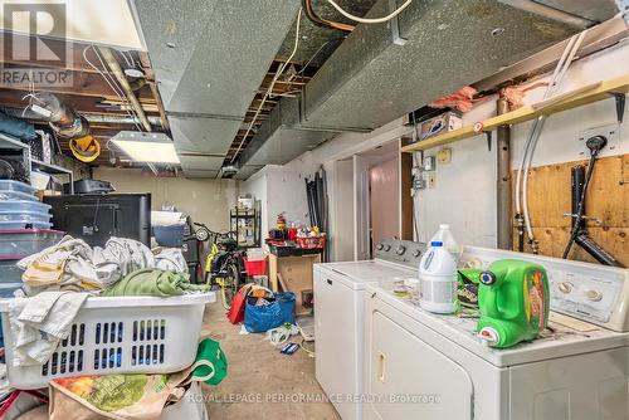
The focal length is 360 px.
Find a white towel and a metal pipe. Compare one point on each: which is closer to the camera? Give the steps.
White towel: pixel (42, 325), depth ≈ 107.3 cm
Metal pipe: pixel (503, 179), depth ≈ 172.2 cm
Depths: 107.3 < 172.2
Answer: white towel
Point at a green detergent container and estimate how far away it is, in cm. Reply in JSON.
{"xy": [512, 302], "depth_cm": 96.7}
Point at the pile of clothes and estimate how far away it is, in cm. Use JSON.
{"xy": [93, 264], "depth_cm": 124.7}
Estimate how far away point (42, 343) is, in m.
1.100
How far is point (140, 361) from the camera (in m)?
1.211
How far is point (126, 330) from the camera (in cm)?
118.6
